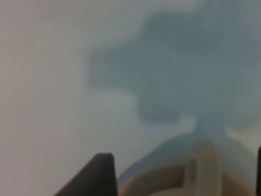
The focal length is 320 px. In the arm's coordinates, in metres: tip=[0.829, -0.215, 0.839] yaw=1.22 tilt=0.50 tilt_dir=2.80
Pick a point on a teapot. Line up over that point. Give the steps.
Teapot: pixel (155, 189)
Where the gripper would land: (171, 144)
Gap right in the image ≈ -0.011 m
Gap up in the image ≈ -0.026 m
Image right, in the arm's axes = (cos(yaw), sin(yaw)) = (cos(1.22), sin(1.22)) = (0.344, 0.939)
Image up, in the arm's axes = (-sin(yaw), cos(yaw)) = (-0.939, 0.344)
Move = gap right × image right + gap up × image up = -0.011 × (0.344, 0.939) + (-0.026) × (-0.939, 0.344) = (0.021, -0.019) m
New position = tip + move = (0.829, -0.215) + (0.021, -0.019) = (0.850, -0.234) m
Length of the move = √(0.021² + (-0.019)²) = 0.028 m
Already lined up (within 0.02 m)? 0.028 ≥ 0.02, so no
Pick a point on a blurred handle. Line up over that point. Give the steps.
Blurred handle: pixel (206, 165)
Where the gripper would land: (171, 144)
Gap right in the image ≈ 0.020 m
Gap up in the image ≈ -0.012 m
Image right, in the arm's axes = (cos(yaw), sin(yaw)) = (cos(1.22), sin(1.22)) = (0.344, 0.939)
Image up, in the arm's axes = (-sin(yaw), cos(yaw)) = (-0.939, 0.344)
Move = gap right × image right + gap up × image up = 0.020 × (0.344, 0.939) + (-0.012) × (-0.939, 0.344) = (0.018, 0.015) m
New position = tip + move = (0.829, -0.215) + (0.018, 0.015) = (0.847, -0.200) m
Length of the move = √(0.018² + 0.015²) = 0.023 m
Already lined up (within 0.02 m)? 0.023 ≥ 0.02, so no
